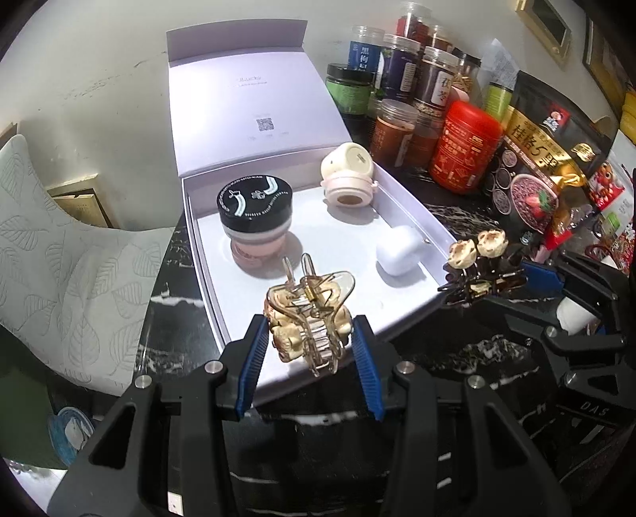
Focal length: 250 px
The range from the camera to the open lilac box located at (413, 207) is 9.8 inches.
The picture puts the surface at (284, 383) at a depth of 5.5 inches.
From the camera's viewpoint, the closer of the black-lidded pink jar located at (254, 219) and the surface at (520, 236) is the black-lidded pink jar located at (254, 219).
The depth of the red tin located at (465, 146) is 12.1 inches.
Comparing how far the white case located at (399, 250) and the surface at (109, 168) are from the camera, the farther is the surface at (109, 168).
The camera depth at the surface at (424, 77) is 11.3 inches.
